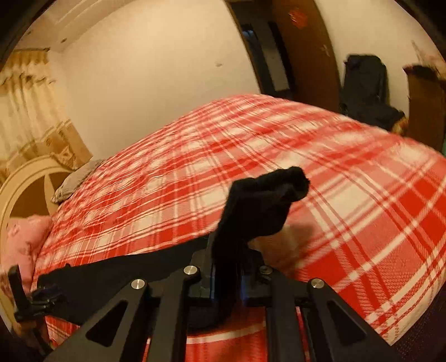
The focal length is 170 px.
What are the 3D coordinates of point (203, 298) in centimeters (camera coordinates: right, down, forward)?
(-0.9, 4.6, 6.4)

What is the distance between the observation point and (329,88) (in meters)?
1.70

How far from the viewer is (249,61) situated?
1.88 meters

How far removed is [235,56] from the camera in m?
1.81

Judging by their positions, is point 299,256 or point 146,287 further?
point 299,256

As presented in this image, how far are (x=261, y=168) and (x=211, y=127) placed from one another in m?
0.48

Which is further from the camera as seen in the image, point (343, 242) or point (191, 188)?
point (191, 188)

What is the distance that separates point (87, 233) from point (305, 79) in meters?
3.02

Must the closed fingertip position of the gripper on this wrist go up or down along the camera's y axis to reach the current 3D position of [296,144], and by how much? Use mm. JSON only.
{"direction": "up", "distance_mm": 148}

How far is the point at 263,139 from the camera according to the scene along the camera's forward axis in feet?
1.51

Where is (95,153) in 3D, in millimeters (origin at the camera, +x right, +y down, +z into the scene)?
(-1884, -554, 1949)

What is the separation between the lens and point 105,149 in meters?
2.03

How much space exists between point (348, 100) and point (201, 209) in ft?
6.75

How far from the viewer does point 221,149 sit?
19.98 inches

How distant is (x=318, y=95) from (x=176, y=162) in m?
2.51

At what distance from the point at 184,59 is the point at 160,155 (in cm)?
190.3

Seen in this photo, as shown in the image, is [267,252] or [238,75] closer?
[267,252]

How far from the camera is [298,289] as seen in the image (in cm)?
6.3

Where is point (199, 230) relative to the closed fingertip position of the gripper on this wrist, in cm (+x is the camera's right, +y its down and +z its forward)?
(-4.2, 2.6, 13.9)

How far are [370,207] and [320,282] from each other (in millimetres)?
136

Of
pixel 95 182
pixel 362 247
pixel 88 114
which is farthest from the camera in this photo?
pixel 88 114

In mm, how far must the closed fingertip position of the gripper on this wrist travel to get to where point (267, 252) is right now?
69

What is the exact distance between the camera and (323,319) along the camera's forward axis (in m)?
0.04

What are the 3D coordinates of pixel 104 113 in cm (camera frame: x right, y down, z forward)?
(-168.2, -109.0, 177.7)

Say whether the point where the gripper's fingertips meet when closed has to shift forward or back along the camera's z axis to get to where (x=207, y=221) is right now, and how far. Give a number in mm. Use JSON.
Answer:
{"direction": "forward", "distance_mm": 150}

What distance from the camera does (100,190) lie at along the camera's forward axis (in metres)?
0.69

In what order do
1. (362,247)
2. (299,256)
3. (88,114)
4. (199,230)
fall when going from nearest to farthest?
(362,247) < (299,256) < (199,230) < (88,114)
